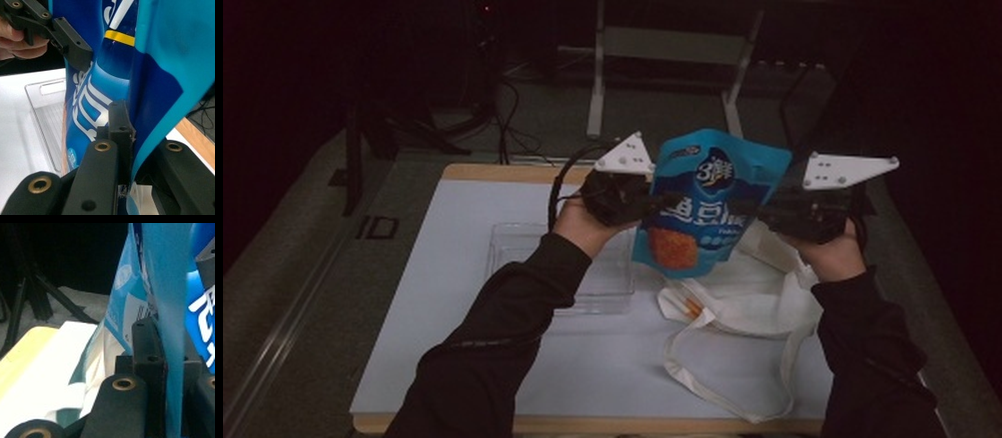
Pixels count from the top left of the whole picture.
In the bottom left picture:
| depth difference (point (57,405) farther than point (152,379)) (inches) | 15 |
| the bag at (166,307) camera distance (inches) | 3 |
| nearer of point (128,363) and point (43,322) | point (128,363) |
